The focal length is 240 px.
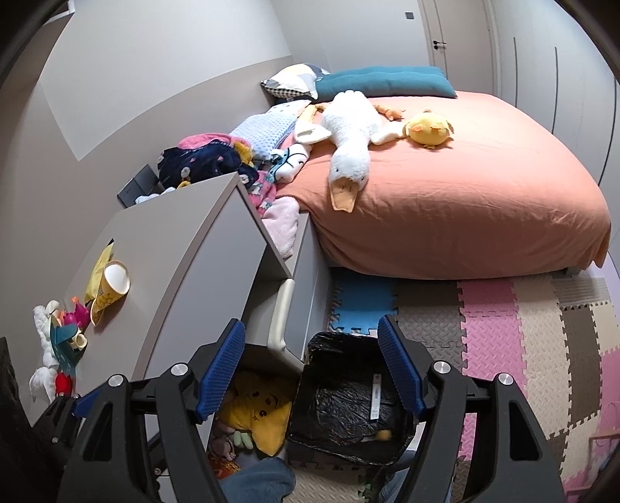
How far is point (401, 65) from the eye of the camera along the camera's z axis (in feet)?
6.00

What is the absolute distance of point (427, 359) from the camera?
0.08m

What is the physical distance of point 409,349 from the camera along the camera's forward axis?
0.283ft

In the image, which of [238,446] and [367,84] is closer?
[238,446]

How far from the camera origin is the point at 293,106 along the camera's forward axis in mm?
1309

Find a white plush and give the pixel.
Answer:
[44, 348]

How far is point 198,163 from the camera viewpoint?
57.4 centimetres

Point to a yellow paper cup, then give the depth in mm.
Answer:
(108, 291), 223 mm

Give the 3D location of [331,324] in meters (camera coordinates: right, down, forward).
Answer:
(0.083, 0.264, 0.958)

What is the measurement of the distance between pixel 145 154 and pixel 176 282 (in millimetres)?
673

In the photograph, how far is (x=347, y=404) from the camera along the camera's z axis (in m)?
0.71

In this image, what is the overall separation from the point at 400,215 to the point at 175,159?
736 mm

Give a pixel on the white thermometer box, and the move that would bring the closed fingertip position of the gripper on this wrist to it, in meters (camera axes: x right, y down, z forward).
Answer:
[374,396], offset (0.215, 0.432, 0.572)

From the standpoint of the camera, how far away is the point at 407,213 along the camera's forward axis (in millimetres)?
702

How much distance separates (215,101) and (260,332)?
3.694ft

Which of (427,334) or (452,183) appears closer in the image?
(452,183)

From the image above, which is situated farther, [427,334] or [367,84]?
[367,84]

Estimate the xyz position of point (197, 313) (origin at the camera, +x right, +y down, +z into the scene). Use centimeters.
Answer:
(-15.7, 7.3, 29.2)

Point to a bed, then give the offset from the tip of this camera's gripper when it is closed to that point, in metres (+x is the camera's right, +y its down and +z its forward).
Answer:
[445, 201], offset (0.424, -0.224, 0.527)

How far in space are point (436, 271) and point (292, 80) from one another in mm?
1620

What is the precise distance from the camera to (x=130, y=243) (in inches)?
14.05

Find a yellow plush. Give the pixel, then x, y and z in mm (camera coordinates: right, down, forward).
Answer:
[255, 417], at (-194, 542, 674)
